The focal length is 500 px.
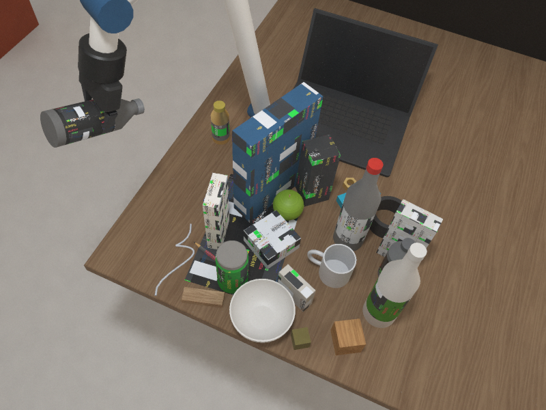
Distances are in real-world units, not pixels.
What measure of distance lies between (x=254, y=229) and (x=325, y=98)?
1.709 ft

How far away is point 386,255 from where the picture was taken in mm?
1119

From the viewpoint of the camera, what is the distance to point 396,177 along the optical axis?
4.431 ft

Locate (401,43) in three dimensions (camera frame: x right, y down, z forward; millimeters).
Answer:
(350, -439, 1358)

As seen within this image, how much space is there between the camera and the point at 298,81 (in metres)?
1.51

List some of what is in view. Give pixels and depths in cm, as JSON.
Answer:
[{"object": "jar", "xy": [231, 266], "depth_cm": 103.4}, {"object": "mug", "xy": [336, 262], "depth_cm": 119.7}, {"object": "cube", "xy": [347, 337], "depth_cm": 104.5}, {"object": "box", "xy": [272, 149], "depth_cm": 107.7}]

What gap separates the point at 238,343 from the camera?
1.76m

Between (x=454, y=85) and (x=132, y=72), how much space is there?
62.15 inches

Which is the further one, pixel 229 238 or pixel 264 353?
pixel 264 353

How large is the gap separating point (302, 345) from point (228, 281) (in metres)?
0.21

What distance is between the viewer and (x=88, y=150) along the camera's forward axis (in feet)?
7.17

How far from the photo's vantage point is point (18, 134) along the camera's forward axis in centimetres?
221.3

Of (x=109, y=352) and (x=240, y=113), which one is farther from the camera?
(x=109, y=352)

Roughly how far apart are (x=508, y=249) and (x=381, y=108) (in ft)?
1.73

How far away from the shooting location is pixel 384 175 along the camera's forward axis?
1345 mm

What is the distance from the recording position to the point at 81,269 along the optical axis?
1.88 metres

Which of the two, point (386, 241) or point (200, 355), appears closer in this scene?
point (386, 241)

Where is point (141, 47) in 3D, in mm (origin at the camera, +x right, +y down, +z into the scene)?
(-674, -807, 2563)
